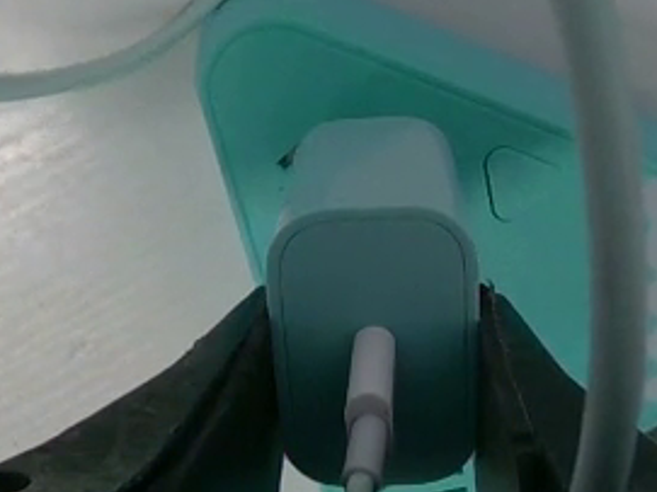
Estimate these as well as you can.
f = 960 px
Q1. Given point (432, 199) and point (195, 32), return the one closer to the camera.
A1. Point (432, 199).

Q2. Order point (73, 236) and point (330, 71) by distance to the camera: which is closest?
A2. Point (330, 71).

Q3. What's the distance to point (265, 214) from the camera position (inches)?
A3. 7.0 inches.

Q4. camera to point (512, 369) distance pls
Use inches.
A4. 4.3 inches.

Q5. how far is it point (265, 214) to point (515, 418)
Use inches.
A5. 3.6 inches.

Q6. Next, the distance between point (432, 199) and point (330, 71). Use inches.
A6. 1.8 inches.

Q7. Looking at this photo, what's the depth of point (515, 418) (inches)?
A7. 3.7 inches.

